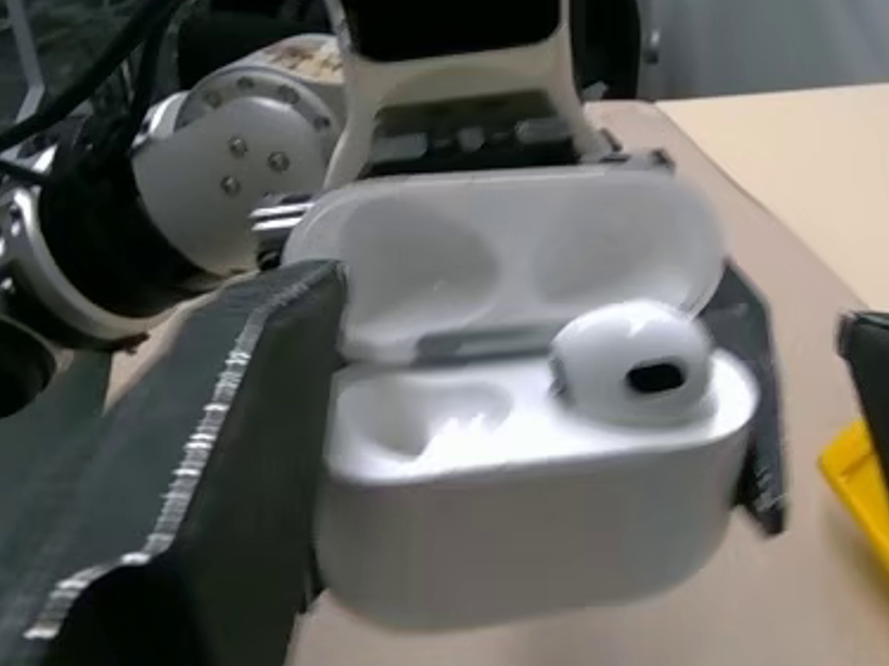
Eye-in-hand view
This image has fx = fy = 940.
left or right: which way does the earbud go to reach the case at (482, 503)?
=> Left
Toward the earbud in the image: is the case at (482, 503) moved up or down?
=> Up
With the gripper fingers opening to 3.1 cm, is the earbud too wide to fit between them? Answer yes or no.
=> No
